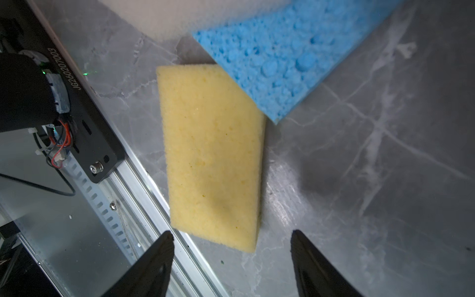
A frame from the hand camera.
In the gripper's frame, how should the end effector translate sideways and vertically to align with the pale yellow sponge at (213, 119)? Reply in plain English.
To center the pale yellow sponge at (213, 119) on the tool axis, the gripper moves 10 millimetres to the left and 55 millimetres up.
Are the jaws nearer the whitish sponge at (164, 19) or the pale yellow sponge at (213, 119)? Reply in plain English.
Of the pale yellow sponge at (213, 119) and the whitish sponge at (164, 19), the fingertips are closer to the pale yellow sponge.
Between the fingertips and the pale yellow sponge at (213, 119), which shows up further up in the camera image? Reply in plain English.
In the camera image, the pale yellow sponge at (213, 119) appears further up.
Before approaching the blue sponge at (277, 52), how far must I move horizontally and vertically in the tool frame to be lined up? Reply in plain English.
In gripper coordinates, pointing the fingers straight at the blue sponge at (277, 52) calls for a shift of 19 millimetres to the right and 88 millimetres up.
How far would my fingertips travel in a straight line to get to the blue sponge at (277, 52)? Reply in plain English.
The separation between the fingertips and the blue sponge at (277, 52) measures 91 millimetres.
